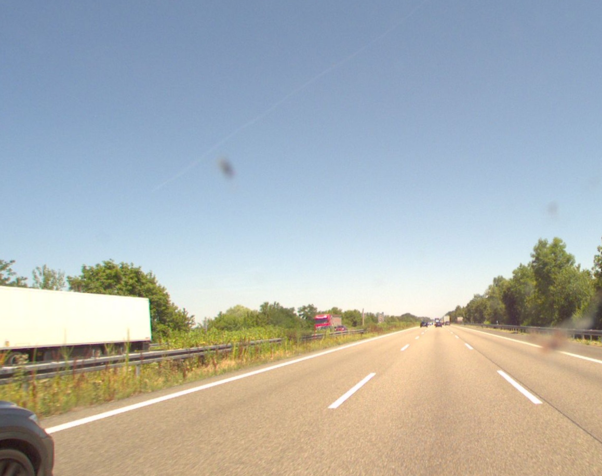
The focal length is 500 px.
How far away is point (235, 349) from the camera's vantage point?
19.6m

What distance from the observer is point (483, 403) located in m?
8.37

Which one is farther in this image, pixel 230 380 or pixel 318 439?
pixel 230 380

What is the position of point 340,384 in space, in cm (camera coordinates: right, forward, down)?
(96, 1214, 350)

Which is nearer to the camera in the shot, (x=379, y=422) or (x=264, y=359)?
(x=379, y=422)

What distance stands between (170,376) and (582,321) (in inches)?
1303

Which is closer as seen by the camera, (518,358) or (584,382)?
(584,382)

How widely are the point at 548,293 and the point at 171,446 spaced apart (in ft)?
158

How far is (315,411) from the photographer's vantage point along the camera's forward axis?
27.6ft

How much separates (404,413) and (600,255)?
30.8 m

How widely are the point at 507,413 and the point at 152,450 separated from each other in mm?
4987

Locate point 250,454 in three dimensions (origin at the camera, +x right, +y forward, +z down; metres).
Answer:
(-0.57, 5.78, 2.44)

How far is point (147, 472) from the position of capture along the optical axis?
5.45m

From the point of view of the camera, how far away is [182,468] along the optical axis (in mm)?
5491

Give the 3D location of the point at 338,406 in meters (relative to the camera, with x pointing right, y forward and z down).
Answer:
(0.66, 8.86, 2.96)

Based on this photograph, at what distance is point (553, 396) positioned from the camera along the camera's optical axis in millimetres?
8457

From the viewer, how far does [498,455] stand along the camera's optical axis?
4923mm

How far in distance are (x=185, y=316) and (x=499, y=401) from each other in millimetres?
60866

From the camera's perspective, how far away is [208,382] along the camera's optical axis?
14.1m

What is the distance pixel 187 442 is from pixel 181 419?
77.5 inches

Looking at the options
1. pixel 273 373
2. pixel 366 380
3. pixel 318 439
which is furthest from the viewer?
pixel 273 373

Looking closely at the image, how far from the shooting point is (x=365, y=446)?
5.88 meters

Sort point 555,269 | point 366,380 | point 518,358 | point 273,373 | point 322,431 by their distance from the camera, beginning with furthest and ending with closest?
point 555,269, point 518,358, point 273,373, point 366,380, point 322,431
